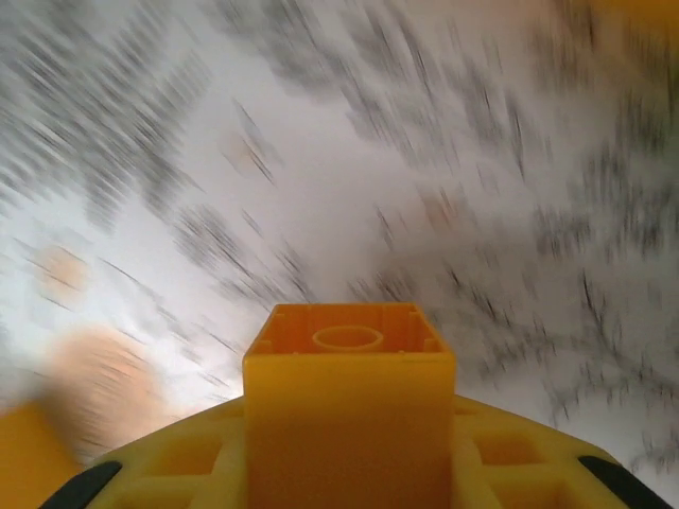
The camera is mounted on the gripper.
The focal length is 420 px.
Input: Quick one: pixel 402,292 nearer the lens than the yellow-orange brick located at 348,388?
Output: nope
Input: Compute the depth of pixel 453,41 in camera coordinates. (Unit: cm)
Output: 12.2
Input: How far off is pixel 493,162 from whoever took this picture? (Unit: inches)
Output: 4.8
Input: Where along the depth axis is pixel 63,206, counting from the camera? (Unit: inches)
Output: 5.1
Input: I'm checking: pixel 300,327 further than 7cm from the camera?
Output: yep
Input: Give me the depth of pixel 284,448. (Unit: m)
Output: 0.061
